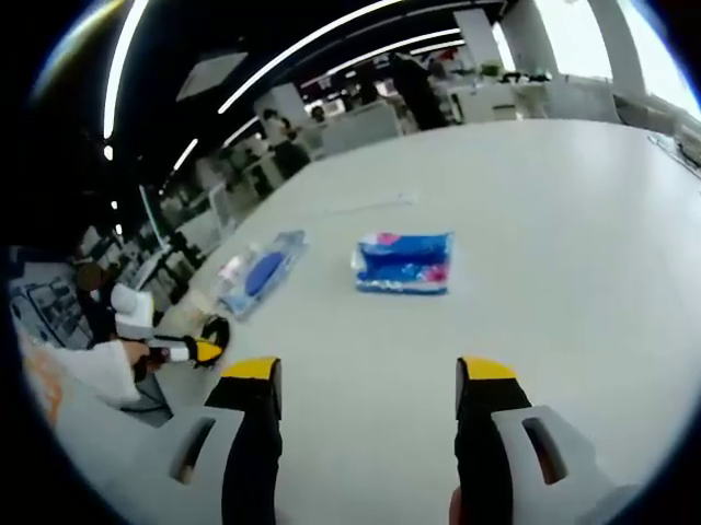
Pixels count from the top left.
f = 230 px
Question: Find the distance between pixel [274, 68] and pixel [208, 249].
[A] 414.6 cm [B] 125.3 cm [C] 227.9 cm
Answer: A

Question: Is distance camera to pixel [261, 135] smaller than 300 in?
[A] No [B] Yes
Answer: B

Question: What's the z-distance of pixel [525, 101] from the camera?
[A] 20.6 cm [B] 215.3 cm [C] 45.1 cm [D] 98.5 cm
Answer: B

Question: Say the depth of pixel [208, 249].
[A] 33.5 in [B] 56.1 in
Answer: B

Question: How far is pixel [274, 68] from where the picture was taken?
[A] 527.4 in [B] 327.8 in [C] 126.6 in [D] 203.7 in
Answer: C

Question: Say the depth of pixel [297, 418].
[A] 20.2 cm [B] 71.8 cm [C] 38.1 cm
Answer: A

